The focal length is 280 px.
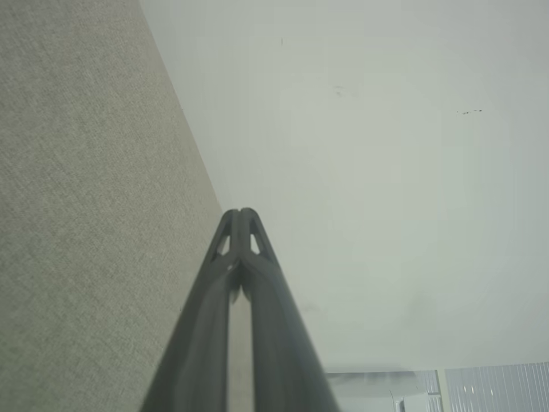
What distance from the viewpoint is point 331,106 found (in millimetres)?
570

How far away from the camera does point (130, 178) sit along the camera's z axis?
22.8 centimetres

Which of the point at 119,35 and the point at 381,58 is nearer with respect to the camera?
the point at 119,35

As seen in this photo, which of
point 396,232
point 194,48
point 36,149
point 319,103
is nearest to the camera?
point 36,149

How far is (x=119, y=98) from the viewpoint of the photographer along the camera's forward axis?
9.07 inches

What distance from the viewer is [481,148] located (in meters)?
0.638

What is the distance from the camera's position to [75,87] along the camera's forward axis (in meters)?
0.181

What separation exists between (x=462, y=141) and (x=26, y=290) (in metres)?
0.749

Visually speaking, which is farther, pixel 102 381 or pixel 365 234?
pixel 365 234

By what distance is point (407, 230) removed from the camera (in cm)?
77.9

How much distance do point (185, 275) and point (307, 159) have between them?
1.384 ft

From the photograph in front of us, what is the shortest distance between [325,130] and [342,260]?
1.340ft

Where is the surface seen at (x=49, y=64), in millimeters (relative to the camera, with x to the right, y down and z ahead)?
(-142, -89, 161)

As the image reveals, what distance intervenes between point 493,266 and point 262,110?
2.598ft

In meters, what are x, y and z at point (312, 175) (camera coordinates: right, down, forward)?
(0.088, -0.072, 0.664)

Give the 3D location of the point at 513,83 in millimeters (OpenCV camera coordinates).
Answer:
(466, -238, 555)

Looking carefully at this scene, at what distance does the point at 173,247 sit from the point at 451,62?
584 mm

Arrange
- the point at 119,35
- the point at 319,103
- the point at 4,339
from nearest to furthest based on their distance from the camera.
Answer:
the point at 4,339, the point at 119,35, the point at 319,103

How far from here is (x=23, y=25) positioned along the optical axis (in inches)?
5.74

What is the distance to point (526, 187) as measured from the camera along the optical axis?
68.1 cm

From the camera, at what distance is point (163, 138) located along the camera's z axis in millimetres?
302

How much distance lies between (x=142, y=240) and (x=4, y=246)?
0.111 m

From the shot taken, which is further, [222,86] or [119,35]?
[222,86]
